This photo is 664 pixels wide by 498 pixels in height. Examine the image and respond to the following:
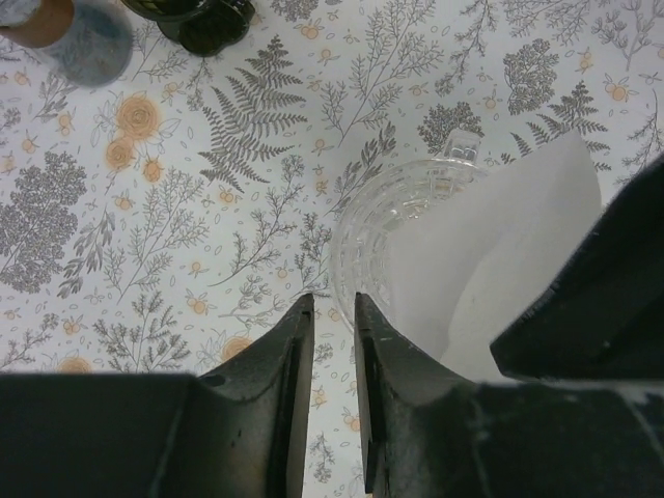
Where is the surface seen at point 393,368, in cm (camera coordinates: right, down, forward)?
(1.1, 2.4, 8.1)

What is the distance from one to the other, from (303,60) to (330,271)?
0.210 m

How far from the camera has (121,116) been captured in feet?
1.349

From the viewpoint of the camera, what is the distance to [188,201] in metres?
0.413

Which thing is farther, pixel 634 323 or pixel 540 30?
pixel 540 30

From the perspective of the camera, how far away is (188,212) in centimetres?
41.3

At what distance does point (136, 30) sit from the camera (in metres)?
0.406

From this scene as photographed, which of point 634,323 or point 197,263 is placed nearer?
point 634,323

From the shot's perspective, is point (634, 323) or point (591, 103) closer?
point (634, 323)

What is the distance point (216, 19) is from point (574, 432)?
1.346ft

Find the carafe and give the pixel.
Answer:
[399, 220]

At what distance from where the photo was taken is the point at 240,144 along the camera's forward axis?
0.407m

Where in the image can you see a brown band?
[61, 31]

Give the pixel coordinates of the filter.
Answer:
(507,249)

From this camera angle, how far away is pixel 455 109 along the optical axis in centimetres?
39.5

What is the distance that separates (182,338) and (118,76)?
0.902 ft

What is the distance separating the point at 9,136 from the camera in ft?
1.371

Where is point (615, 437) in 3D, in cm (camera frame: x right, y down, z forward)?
(2.1, 1.4, 3.1)

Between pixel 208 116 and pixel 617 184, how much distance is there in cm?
40.9

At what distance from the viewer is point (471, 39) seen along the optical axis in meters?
0.391
